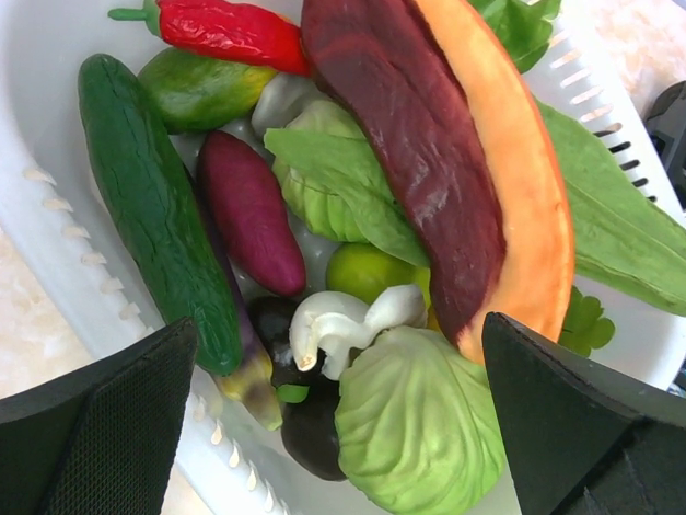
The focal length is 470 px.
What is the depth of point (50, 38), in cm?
20.2
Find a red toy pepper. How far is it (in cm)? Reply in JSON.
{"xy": [230, 32], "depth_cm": 24.4}
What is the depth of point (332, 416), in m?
0.286
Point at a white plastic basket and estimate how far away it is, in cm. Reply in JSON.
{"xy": [20, 43], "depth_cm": 18.0}
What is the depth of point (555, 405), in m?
0.099
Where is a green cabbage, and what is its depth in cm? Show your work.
Location: (420, 438)
Opposite edges: (351, 367), (489, 489)
Size in pixels = sqrt((489 - 351)^2 + (489 - 367)^2) = 184 px
Real size: about 9.0 cm
Depth = focal length * real size / size in pixels = 470 * 9.0 / 184 = 23.0 cm
